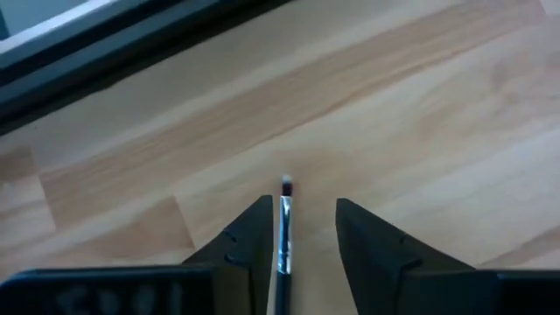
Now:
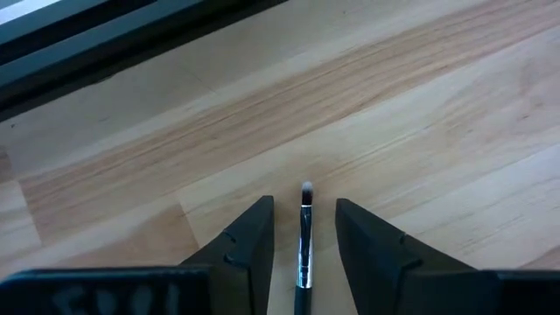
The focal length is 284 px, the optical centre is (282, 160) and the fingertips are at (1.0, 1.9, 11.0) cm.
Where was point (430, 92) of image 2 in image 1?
[403, 90]
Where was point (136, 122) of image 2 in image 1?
[138, 122]
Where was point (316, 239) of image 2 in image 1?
[298, 228]
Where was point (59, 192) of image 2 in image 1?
[72, 184]
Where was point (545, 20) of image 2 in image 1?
[512, 21]
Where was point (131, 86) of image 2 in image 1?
[135, 91]
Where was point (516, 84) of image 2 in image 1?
[488, 82]
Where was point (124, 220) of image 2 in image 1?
[126, 210]
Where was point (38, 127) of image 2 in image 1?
[55, 129]
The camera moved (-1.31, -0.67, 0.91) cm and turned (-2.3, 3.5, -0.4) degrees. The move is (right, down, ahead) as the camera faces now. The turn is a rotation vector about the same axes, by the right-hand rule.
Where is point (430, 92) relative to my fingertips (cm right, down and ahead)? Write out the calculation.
Same point in image 1: (403, 90)
Lens distortion: small
Corrected for the turn = (403, 90) rotated by (2.3, -3.5, 0.4) degrees = (385, 80)
Shift in x = 385 - 430 = -45 px
Pixels from centre = 385 - 282 = 103 px
Depth = (focal length * move right - pixels from centre * move ahead) / shift = (284 * (-1.31) - 103 * 0.91) / (-45) = (-372.04 - 93.73) / (-45) = -465.77 / (-45) = 10.4 cm
Right of the camera = (x - centre x) * depth / focal length = (430 - 282) * 10.4 / 284 = 5.4 cm
Down from the camera = (y - centre y) * depth / focal length = (92 - 160) * 10.4 / 284 = -2.5 cm
Offset = (right, down, depth) - fingertips = (5.4, -2.5, 10.4) - (1.0, 1.9, 11.0) = (4.4, -4.4, -0.6) cm
Is that point where the fingertips would close? no
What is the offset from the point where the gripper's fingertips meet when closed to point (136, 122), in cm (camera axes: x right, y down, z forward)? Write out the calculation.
Same point in image 1: (138, 122)
Lens distortion: small
Corrected for the turn = (138, 122) rotated by (2.3, -3.5, 0.4) degrees = (115, 108)
Shift in x = 115 - 136 = -21 px
Pixels from centre = 115 - 282 = -167 px
Depth = (focal length * move right - pixels from centre * move ahead) / shift = (284 * (-1.31) - (-167) * 0.91) / (-21) = (-372.04 - (-151.97)) / (-21) = -220.07 / (-21) = 10.5 cm
Right of the camera = (x - centre x) * depth / focal length = (136 - 282) * 10.5 / 284 = -5.4 cm
Down from the camera = (y - centre y) * depth / focal length = (122 - 160) * 10.5 / 284 = -1.4 cm
Offset = (right, down, depth) - fingertips = (-5.4, -1.4, 10.5) - (1.0, 1.9, 11.0) = (-6.4, -3.3, -0.5) cm
Is that point where the fingertips would close? no
